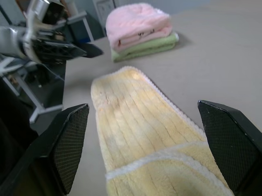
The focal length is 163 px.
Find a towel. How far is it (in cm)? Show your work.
Pixel: (135, 122)
Edge pixels: (100, 144), (198, 127)
Apparent size = √((198 - 100)² + (144 - 127)²) = 99 px
Physical size ≈ 13.1 cm
Distance = focal length × physical size / apparent size = 163 × 13.1 / 99 = 21.6 cm
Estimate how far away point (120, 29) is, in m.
0.395
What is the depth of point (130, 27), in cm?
39.1
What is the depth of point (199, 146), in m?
0.174
